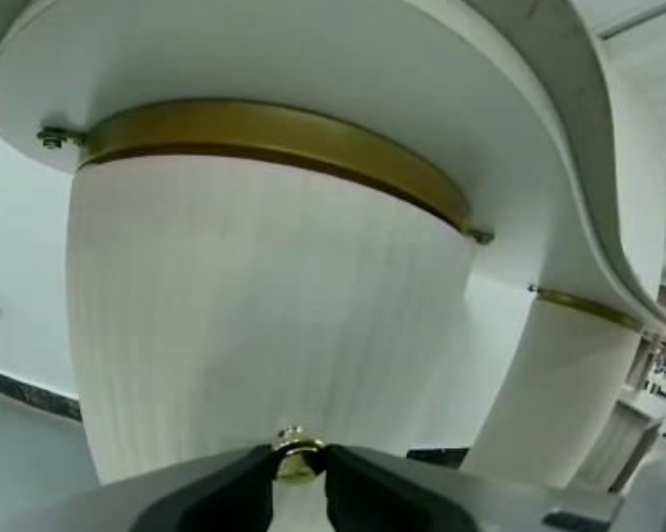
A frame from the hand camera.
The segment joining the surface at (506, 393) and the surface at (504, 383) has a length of 0.028 meters.
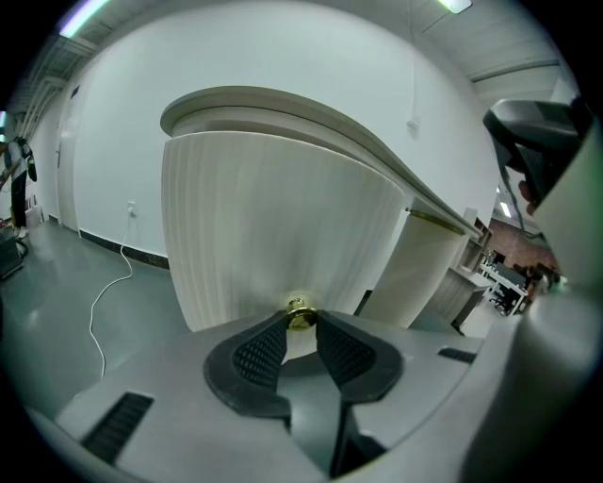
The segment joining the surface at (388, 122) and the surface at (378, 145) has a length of 0.902 meters.
